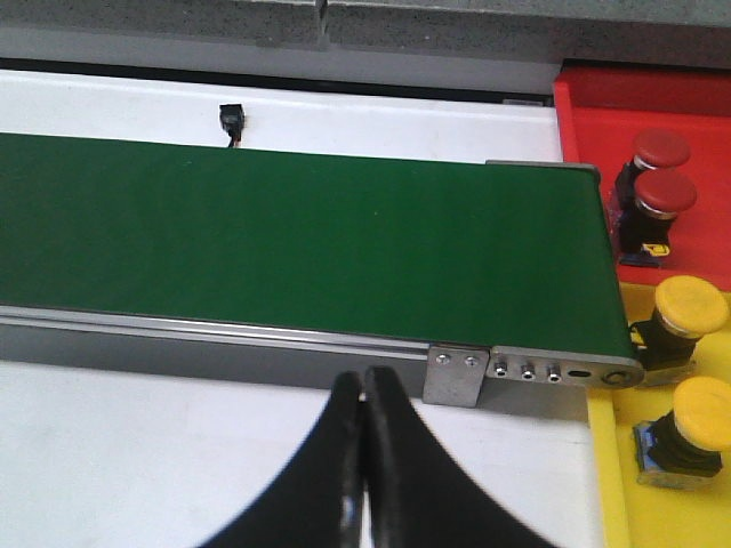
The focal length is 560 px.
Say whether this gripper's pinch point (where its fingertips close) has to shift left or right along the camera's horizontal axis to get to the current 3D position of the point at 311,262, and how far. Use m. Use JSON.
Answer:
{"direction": "left", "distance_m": 0.034}

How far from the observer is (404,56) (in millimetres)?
532

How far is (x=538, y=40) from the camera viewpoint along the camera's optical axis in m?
0.49

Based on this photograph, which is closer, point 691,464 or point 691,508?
point 691,464

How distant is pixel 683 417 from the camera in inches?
10.67

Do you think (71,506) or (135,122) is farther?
(135,122)

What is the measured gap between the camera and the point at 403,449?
0.268ft

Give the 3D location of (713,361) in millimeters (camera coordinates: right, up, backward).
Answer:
(228, -65, -369)

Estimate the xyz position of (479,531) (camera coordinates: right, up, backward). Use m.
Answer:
(0.013, -0.030, -0.062)

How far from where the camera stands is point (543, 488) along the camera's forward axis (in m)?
0.32

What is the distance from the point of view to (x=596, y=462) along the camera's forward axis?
30.4 centimetres

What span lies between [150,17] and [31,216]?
0.25 metres

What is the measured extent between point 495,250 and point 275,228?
13.8 centimetres

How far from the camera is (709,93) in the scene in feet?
1.67

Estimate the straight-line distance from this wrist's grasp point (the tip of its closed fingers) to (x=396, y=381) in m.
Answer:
0.01

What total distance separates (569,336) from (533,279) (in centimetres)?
4.1

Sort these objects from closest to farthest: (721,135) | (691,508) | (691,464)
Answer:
(691,464) → (691,508) → (721,135)

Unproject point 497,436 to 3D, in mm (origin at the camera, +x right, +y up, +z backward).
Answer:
(82, -107, -343)

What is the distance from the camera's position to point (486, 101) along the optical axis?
21.86 inches

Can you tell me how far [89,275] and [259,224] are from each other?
105 millimetres

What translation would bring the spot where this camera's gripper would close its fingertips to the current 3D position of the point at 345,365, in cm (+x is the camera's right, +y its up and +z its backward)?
(-1.3, -3.0, -21.7)

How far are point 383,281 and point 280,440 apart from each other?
0.12m

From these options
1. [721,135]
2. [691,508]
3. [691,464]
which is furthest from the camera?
[721,135]

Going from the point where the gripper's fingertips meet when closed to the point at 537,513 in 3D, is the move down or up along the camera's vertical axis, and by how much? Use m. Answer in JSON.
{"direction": "down", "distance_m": 0.108}

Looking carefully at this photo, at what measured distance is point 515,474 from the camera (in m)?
0.33

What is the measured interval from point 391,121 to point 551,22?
15.9cm
